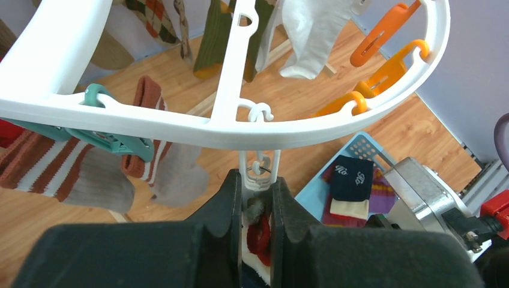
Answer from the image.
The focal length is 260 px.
TCP lateral offset to the white clip located at (259, 175):
Right: 0.1 centimeters
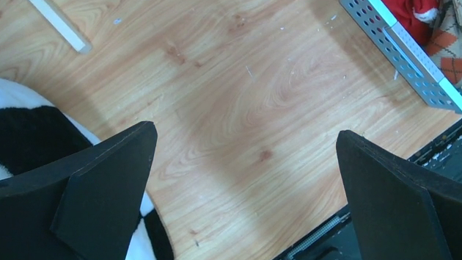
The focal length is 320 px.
TCP lateral offset to the light wooden rack located at (40, 1):
Left: 23.8 centimeters
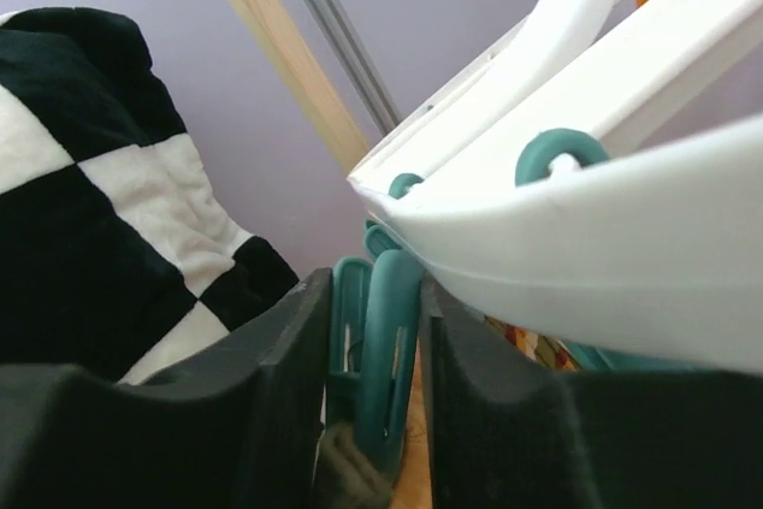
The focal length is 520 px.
TCP lateral offset to the teal clip located at (396, 280):
Right: 0.6 centimeters
